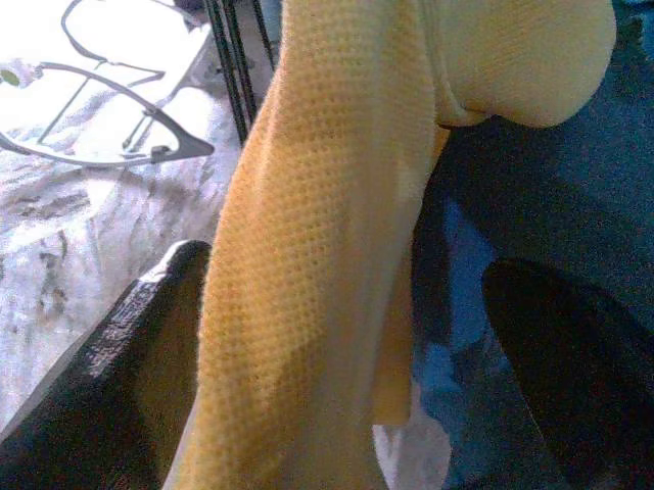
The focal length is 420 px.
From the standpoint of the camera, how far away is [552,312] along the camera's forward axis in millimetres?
74

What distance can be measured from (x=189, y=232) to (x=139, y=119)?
437 millimetres

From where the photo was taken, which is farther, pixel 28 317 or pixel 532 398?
pixel 28 317

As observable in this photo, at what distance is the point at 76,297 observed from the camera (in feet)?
2.73

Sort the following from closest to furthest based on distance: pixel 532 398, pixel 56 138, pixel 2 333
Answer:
pixel 532 398, pixel 2 333, pixel 56 138

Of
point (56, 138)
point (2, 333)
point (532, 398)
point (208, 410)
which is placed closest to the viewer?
point (208, 410)

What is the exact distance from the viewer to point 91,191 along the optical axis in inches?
39.07

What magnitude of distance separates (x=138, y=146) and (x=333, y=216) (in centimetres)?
112.3

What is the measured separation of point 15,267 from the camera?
888mm

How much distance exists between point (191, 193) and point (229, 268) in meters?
0.96

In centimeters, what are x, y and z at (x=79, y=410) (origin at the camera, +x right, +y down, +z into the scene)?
(-3.3, 2.2, 5.4)

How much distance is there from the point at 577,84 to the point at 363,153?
0.06 metres

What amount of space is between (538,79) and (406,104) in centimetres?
3.7

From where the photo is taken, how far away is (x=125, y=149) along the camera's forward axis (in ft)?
3.44

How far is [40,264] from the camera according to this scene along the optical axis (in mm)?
885

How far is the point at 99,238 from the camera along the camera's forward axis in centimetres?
91.1

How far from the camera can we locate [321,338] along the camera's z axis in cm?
6.1

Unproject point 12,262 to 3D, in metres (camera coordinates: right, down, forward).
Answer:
(-0.691, 0.042, 0.896)

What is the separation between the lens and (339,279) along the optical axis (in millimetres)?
63

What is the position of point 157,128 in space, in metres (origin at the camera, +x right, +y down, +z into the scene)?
(-0.442, -0.297, 1.060)

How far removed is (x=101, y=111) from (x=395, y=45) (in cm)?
132.3

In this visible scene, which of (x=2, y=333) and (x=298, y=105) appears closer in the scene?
(x=298, y=105)

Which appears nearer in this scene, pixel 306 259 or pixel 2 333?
pixel 306 259
